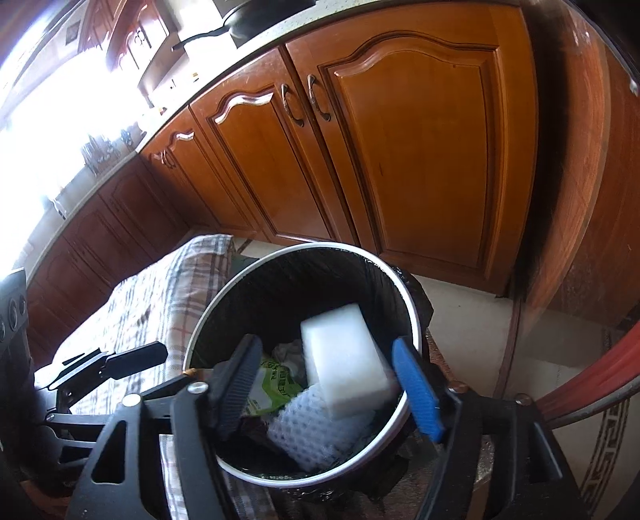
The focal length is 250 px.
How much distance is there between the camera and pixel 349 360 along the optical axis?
183 millimetres

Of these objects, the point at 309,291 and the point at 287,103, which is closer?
the point at 309,291

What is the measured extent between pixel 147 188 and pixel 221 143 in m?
0.958

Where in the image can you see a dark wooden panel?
[580, 180]

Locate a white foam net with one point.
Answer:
(312, 432)

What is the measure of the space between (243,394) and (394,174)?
1.702 feet

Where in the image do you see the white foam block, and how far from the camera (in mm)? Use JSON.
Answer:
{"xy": [344, 368], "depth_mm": 179}

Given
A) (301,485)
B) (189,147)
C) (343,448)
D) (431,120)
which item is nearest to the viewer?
(301,485)

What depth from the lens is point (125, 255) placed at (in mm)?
1200

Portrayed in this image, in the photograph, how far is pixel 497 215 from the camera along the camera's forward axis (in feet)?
1.352

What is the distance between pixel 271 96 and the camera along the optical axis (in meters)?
0.458

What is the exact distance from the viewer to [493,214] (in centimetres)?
41.8

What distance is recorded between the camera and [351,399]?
161 mm

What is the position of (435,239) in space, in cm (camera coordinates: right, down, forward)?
(27.6, -8.8, 57.1)

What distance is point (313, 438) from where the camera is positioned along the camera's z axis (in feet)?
0.488

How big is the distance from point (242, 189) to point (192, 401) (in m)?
0.887

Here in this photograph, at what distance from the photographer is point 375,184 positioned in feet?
1.788

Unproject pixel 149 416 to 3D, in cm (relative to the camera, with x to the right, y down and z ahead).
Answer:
(-6.4, 5.2, 6.1)

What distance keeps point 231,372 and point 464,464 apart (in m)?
0.085

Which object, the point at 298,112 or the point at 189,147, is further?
the point at 189,147
